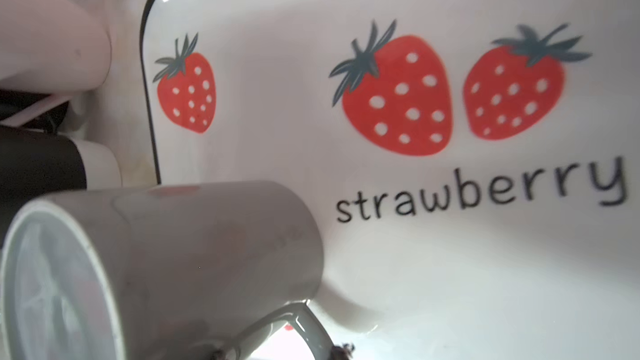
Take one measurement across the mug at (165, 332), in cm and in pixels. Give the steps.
Real size ≈ 12.0 cm
Edges: (5, 341), (319, 324)
Size in the image = √((319 - 5)² + (341 - 324)²) = 314 px
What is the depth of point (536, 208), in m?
0.119
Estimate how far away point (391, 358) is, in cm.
15.1
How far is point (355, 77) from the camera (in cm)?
15.2
